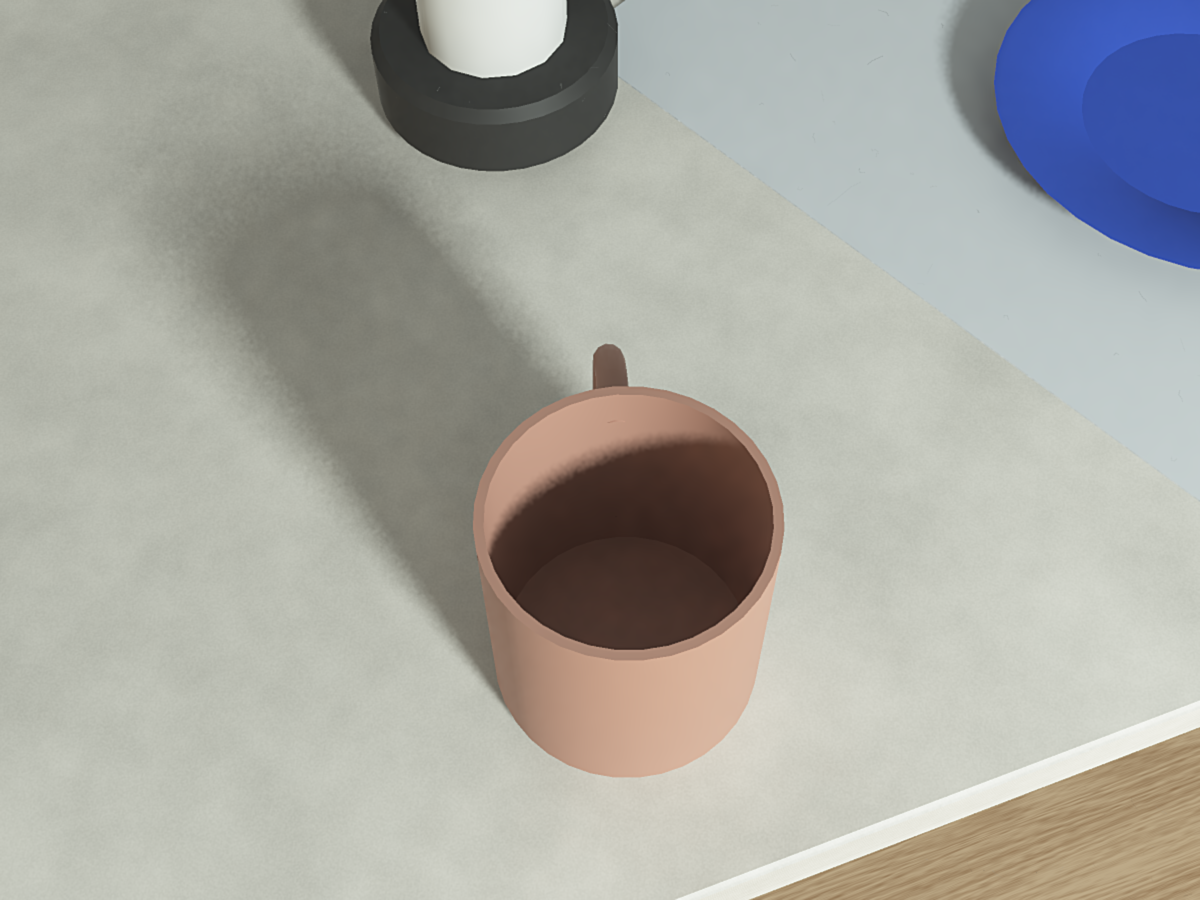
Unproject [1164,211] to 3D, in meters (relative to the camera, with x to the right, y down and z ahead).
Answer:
(0.219, -0.092, 0.604)

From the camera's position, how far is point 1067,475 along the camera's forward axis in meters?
0.554

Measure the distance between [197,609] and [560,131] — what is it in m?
0.232

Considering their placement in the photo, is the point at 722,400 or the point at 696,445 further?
the point at 722,400

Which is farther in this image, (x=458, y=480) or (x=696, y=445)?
(x=458, y=480)

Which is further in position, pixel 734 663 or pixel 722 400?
pixel 722 400

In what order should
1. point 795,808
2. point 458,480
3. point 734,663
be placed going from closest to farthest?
point 734,663, point 795,808, point 458,480

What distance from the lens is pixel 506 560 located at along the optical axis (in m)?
0.495

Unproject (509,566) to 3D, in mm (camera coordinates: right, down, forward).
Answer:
(-29, 37, 501)

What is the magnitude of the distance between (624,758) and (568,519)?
0.270ft

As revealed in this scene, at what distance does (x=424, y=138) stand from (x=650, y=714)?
0.273 m

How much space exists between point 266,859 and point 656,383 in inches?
8.51

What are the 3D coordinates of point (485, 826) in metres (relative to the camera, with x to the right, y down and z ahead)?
(-0.036, 0.118, 0.490)

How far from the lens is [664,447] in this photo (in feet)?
1.584

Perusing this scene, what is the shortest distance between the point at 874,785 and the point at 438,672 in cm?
14.6

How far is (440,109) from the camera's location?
60.0 centimetres

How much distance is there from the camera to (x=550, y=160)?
624 millimetres

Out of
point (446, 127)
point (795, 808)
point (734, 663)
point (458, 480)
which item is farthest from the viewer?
point (446, 127)

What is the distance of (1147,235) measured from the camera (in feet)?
1.938

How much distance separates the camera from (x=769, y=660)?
0.518 m

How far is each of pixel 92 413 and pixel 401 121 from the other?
166mm

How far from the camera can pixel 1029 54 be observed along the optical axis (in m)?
0.640

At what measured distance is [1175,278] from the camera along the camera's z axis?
59.7 centimetres
